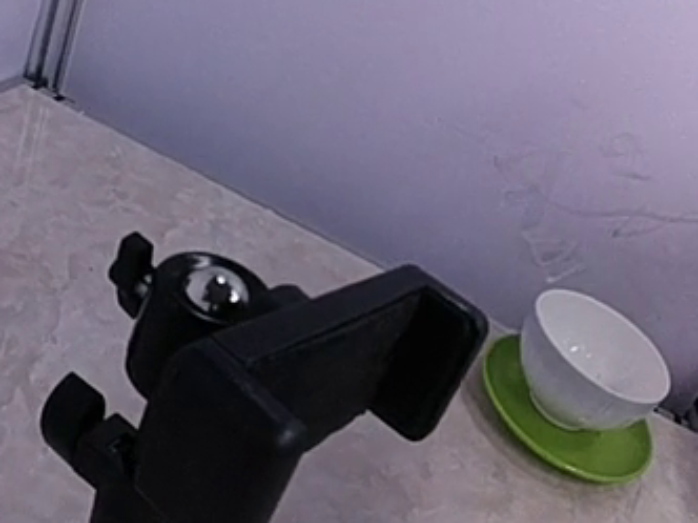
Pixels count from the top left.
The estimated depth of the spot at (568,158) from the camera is 24.3 in.
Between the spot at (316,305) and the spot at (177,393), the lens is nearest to the spot at (177,393).
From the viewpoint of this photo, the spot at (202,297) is 5.8 in away.
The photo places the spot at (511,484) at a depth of 18.0 in.
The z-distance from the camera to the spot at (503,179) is 25.2 in.
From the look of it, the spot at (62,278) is 17.7 in from the camera.
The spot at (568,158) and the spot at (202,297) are 20.8 in apart.
